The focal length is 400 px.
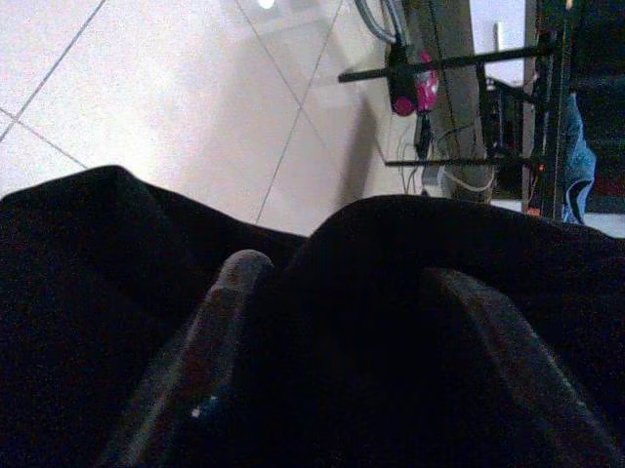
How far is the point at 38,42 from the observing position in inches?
21.65

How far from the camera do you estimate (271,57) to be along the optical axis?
1.018m

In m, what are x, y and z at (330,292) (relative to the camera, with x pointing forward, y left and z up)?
(0.105, -0.004, -0.016)

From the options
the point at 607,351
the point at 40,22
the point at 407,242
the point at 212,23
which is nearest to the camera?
the point at 607,351

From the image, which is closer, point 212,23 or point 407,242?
point 407,242

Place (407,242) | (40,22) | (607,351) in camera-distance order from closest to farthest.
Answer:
(607,351) < (407,242) < (40,22)

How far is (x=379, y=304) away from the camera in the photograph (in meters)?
0.103

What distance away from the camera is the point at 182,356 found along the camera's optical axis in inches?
2.41

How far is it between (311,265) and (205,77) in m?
0.828

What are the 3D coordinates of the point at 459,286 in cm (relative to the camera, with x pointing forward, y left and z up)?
(7.9, -2.9, -1.1)

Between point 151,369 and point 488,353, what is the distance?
0.177 feet

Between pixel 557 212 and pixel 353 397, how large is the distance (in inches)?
39.87

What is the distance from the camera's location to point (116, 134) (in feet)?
2.181

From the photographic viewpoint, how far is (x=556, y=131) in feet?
3.207

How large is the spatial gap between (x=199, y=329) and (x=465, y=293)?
5.0 cm

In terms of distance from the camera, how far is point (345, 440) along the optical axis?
0.244ft

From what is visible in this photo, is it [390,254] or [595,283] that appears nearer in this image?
[595,283]

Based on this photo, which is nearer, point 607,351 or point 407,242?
point 607,351

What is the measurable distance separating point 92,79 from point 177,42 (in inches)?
8.01

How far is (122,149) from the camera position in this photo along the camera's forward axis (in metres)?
0.676

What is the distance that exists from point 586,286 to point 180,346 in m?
0.081

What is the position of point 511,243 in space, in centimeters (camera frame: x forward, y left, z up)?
(10.0, -5.0, -0.2)

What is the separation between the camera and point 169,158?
0.762 m
